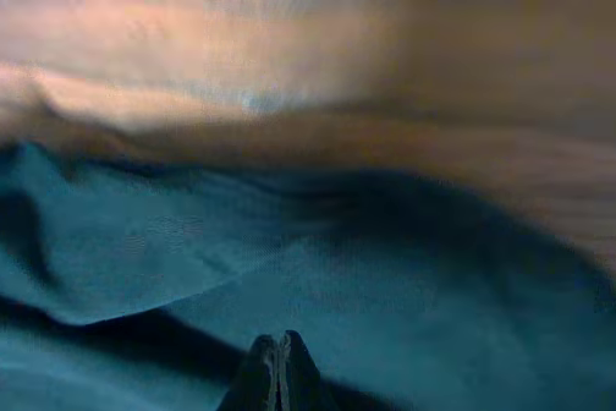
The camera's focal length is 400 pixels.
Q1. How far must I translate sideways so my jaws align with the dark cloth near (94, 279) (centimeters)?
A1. left by 6 cm

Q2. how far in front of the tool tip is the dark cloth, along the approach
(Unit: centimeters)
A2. 4 cm

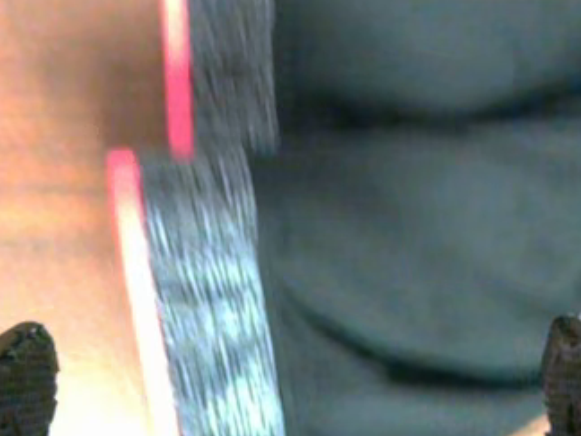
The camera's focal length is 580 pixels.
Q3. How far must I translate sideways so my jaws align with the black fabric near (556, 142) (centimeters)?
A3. right by 12 cm

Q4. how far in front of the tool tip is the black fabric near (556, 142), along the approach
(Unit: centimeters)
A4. 17 cm

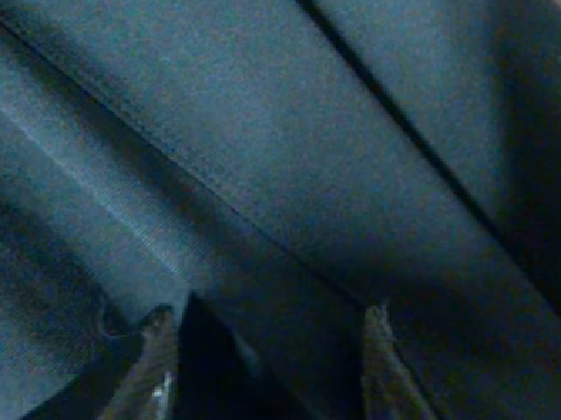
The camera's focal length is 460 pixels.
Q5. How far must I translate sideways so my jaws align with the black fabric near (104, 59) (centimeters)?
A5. left by 4 cm

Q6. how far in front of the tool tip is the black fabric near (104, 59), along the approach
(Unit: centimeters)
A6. 3 cm

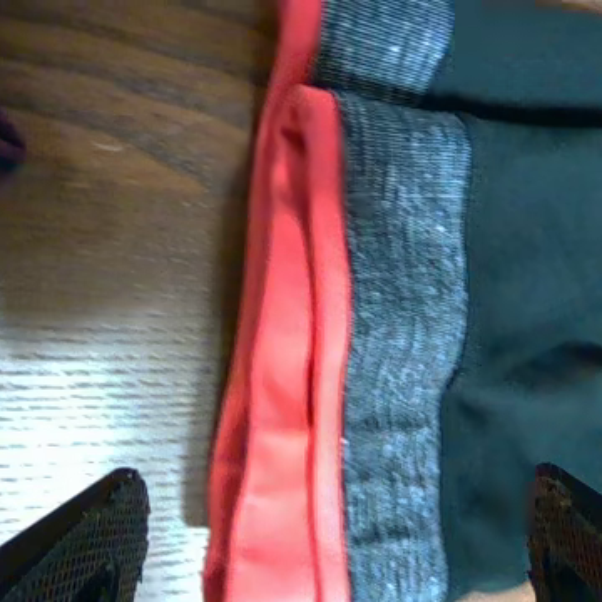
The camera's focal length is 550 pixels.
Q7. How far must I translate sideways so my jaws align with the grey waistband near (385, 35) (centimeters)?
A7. right by 2 cm

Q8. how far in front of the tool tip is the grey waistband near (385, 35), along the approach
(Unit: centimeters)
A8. 10 cm

